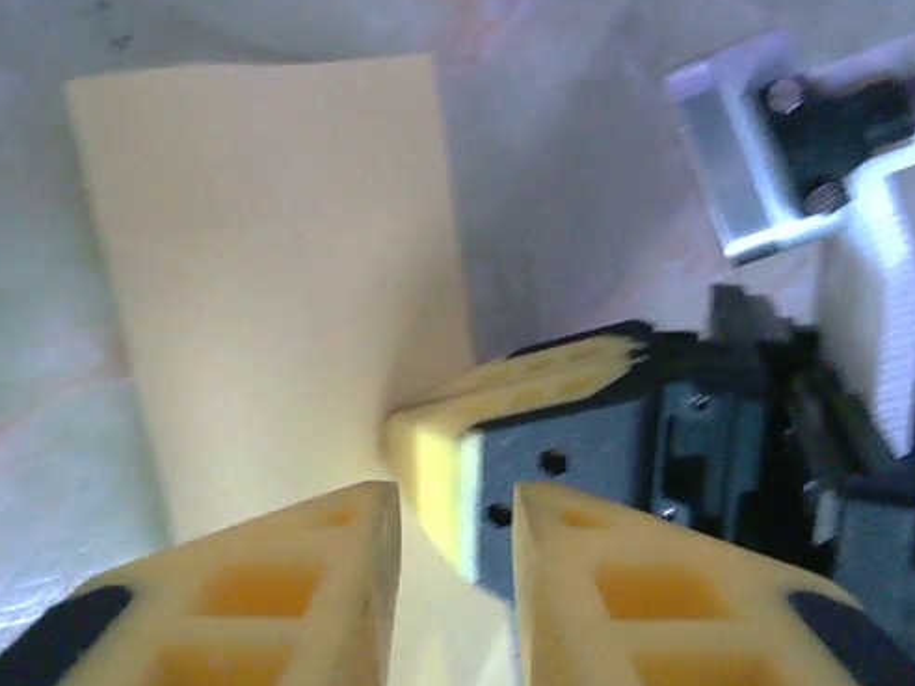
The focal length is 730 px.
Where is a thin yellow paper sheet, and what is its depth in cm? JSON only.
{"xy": [274, 211], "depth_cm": 16.1}
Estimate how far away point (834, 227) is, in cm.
12.9
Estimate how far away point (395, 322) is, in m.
0.184
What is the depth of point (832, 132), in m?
0.124
